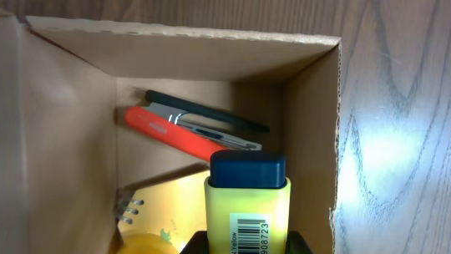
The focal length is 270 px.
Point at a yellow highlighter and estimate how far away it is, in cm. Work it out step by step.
Location: (247, 185)
Opposite edges: (207, 225), (287, 225)
Size in the image = 287 - 207 = 80 px
Real size: about 2.4 cm
Depth = focal length * real size / size in the image = 270 * 2.4 / 80 = 8.1 cm
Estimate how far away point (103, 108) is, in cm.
18.2
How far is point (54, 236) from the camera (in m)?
0.13
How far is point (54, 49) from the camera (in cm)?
12.8
